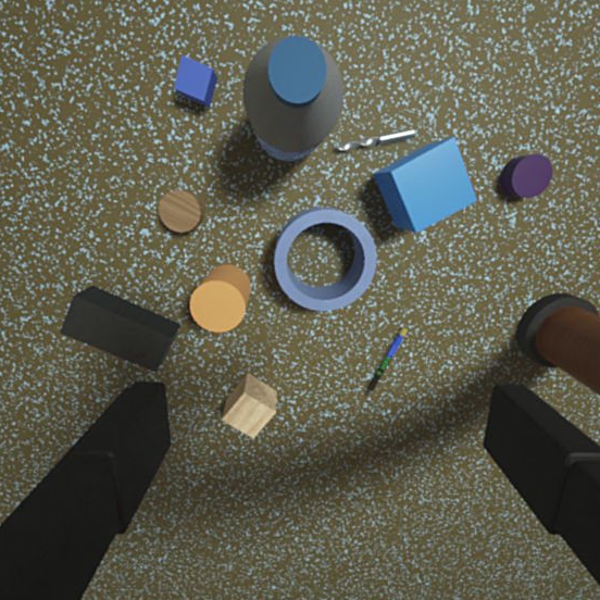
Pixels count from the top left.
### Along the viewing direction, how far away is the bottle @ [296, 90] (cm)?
About 18.1 centimeters from the camera.

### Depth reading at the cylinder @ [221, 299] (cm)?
Around 31.9 centimeters.

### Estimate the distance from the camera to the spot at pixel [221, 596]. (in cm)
I'd estimate 53.7 centimeters.

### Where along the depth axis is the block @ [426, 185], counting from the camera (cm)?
I'd estimate 30.7 centimeters.

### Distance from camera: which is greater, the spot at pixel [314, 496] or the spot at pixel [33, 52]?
Probably the spot at pixel [314, 496].

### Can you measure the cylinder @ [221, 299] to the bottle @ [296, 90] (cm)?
Close to 18.9 centimeters.

